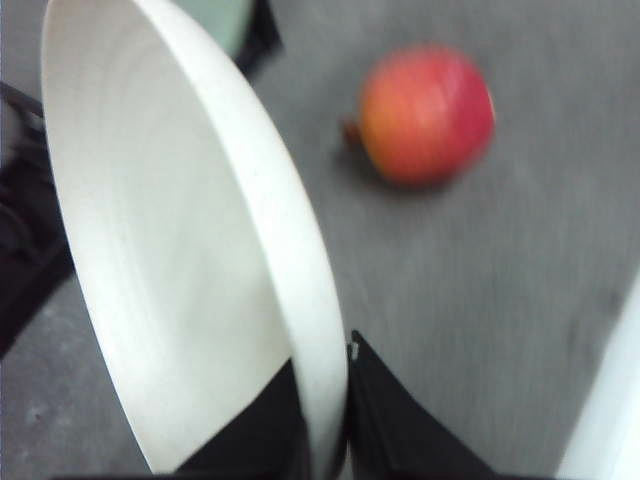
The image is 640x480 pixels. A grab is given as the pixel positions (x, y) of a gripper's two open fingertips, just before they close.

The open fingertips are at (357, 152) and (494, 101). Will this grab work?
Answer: Yes

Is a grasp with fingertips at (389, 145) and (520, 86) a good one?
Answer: No

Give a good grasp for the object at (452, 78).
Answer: [[350, 135], [499, 110]]

